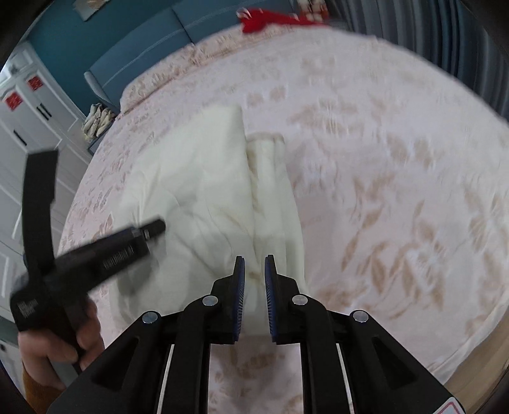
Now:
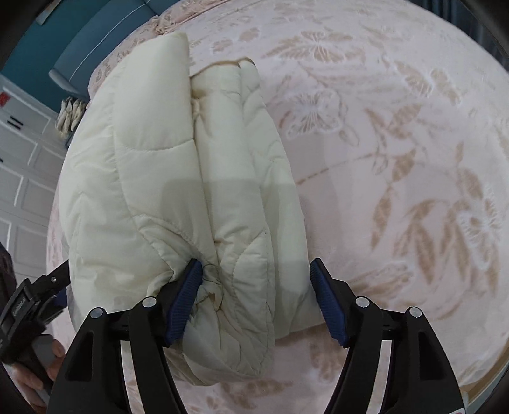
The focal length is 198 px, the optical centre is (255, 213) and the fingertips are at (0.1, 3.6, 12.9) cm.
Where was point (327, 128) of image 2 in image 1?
[324, 191]
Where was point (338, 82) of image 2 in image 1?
[338, 154]
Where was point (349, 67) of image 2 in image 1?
[349, 140]
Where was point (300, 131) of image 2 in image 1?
[306, 192]
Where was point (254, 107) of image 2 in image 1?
[281, 172]
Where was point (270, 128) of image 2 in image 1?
[288, 189]
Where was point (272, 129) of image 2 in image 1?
[289, 190]
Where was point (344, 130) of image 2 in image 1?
[335, 192]
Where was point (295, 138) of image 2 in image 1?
[302, 197]
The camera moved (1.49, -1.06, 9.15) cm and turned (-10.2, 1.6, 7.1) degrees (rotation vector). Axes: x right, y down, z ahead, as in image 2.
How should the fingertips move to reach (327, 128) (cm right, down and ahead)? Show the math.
Same point in image 1: (324, 191)
Lens distortion: too large to triangulate
Depth by eye: about 15.8 cm
Right of the camera: about 6.5 cm
Down from the camera: about -7.7 cm
From the fingertips = (right, down, depth) - fingertips = (6.5, -7.7, 15.8) - (0.1, 3.6, 12.9) = (6.4, -11.3, 2.9) cm
Between the fingers? no
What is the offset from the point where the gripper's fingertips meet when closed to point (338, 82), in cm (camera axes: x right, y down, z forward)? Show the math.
Same point in image 1: (338, 154)
Lens distortion: too large to triangulate
Depth by eye: about 16.9 cm
Right of the camera: about 9.1 cm
Down from the camera: about -14.6 cm
From the fingertips = (right, down, depth) - fingertips = (9.1, -14.6, 16.9) - (0.1, 3.6, 12.9) = (9.0, -18.2, 4.0) cm
Between the fingers? no
